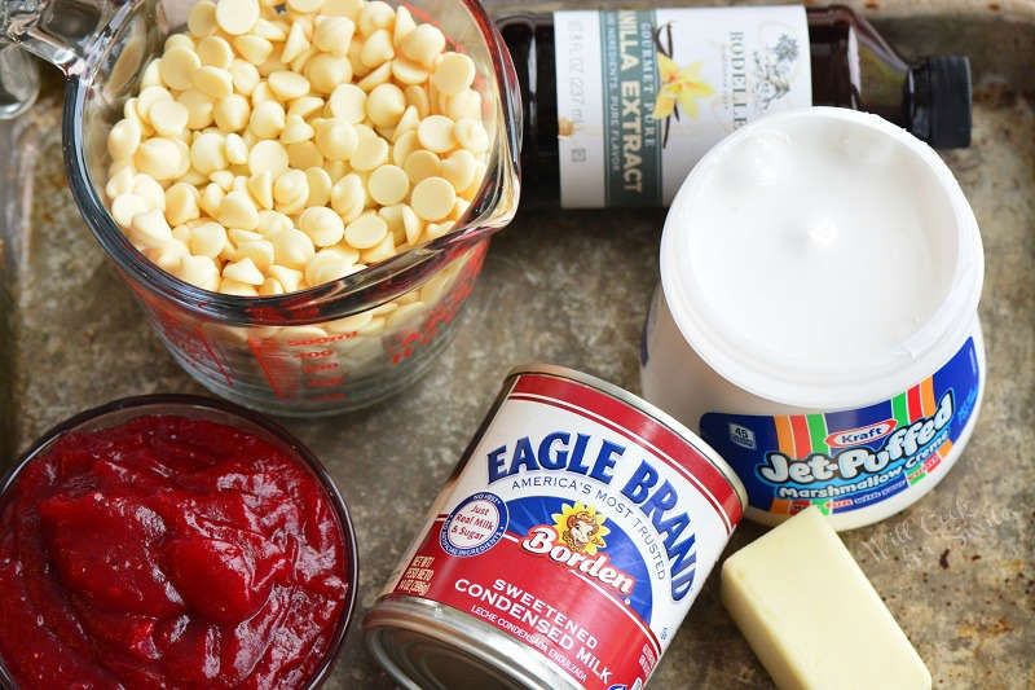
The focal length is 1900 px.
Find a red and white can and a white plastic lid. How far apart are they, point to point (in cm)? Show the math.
Red and white can: pixel (558, 544), depth ≈ 49.5 cm
White plastic lid: pixel (822, 258), depth ≈ 50.9 cm
Offset across the image ≈ 10.3 cm
Depth offset = 50.9 - 49.5 = 1.4 cm
Distance = sqrt(offset across the image^2 + depth offset^2) = sqrt(10.3^2 + 1.4^2) = 10.4 cm
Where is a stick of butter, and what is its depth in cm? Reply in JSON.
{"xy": [815, 612], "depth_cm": 51.6}
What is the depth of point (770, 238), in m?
0.513
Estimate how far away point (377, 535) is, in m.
0.559
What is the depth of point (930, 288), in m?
0.503
